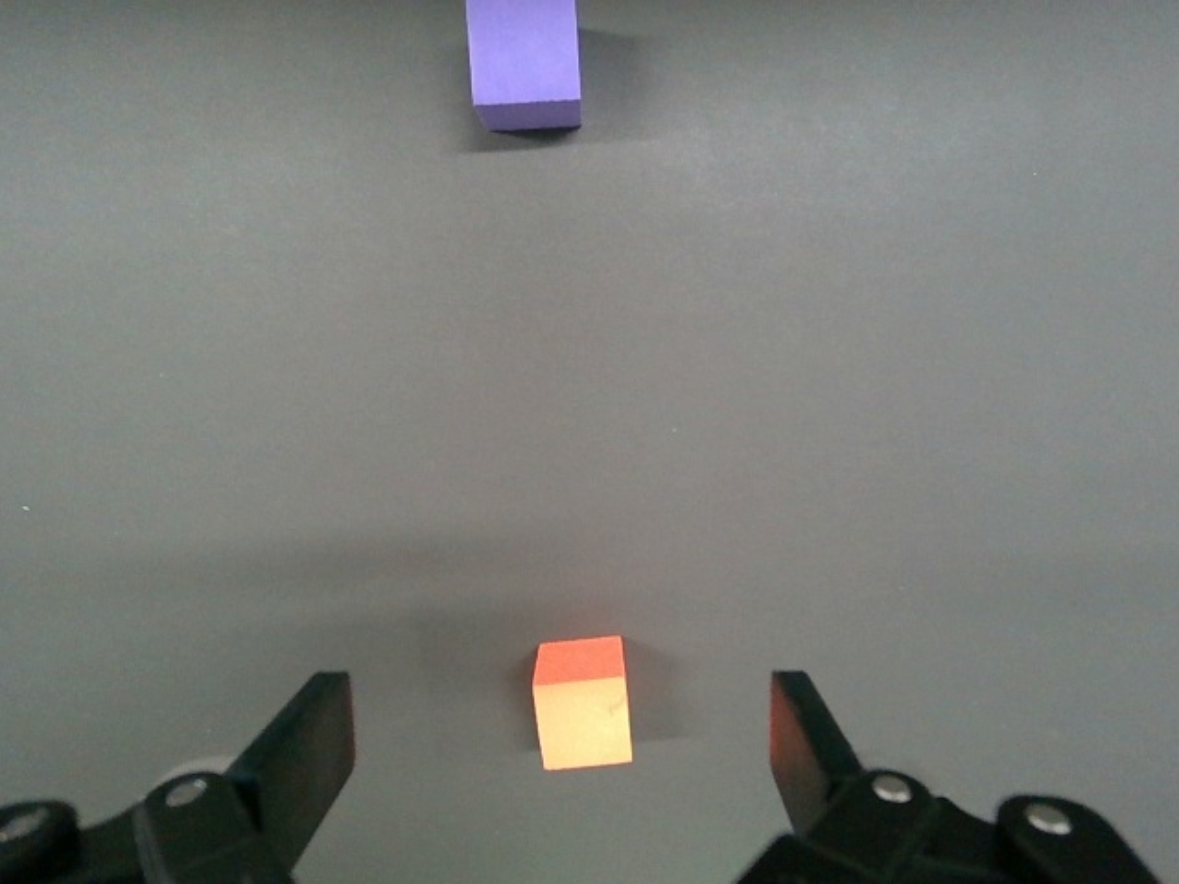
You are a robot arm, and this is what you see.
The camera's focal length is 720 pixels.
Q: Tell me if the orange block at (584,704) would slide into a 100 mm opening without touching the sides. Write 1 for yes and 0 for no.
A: 1
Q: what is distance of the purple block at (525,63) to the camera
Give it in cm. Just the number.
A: 39.8
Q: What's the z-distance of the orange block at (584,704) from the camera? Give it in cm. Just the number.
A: 46.9
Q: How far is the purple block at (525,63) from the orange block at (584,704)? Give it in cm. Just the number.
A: 39.4
